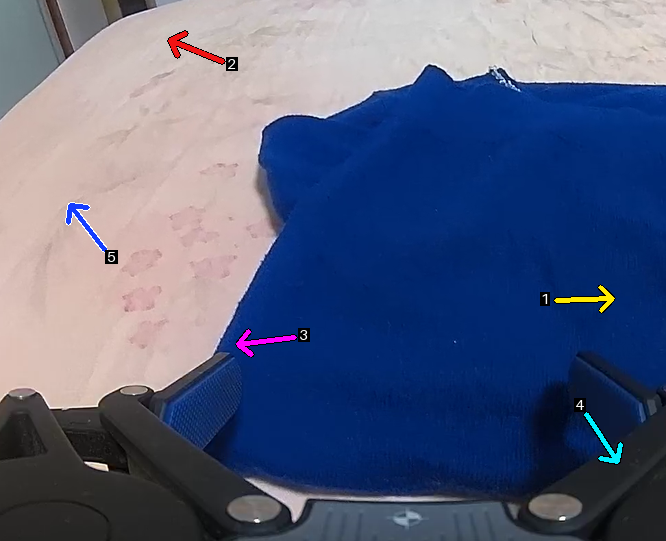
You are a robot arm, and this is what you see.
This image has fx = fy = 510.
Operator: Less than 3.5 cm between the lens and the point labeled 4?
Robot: no
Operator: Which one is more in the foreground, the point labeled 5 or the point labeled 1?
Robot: point labeled 1
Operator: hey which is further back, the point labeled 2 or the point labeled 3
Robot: point labeled 2
